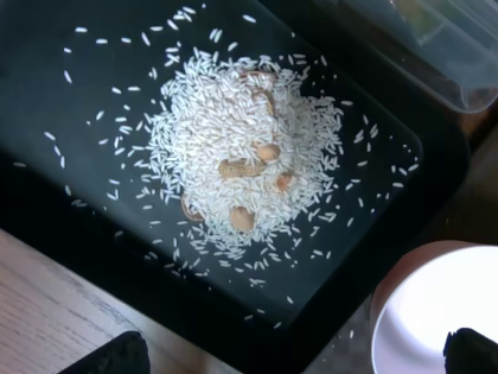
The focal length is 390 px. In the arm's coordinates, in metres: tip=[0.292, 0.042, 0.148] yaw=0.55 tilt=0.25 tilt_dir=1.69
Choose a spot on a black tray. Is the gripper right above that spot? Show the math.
Black tray: at (13, 101)
Spot straight below the gripper: (267, 214)
Error right in the picture: about -0.145 m
Error up in the picture: about 0.066 m
Picture right, in the arm's axes = (cos(yaw), sin(yaw)) = (cos(0.55), sin(0.55)) = (0.853, 0.523)
Picture up, in the arm's axes = (-sin(yaw), cos(yaw)) = (-0.523, 0.853)
Move = error right * picture right + error up * picture up = -0.145 * (0.853, 0.523) + 0.066 * (-0.523, 0.853) = (-0.158, -0.020) m
Target = tip + move = (0.292, 0.042) + (-0.158, -0.020) = (0.134, 0.022) m
Distance to move = sqrt((-0.158)^2 + (-0.020)^2) = 0.159 m
Lined up (within 0.02 m)? 0.159 >= 0.02, so no
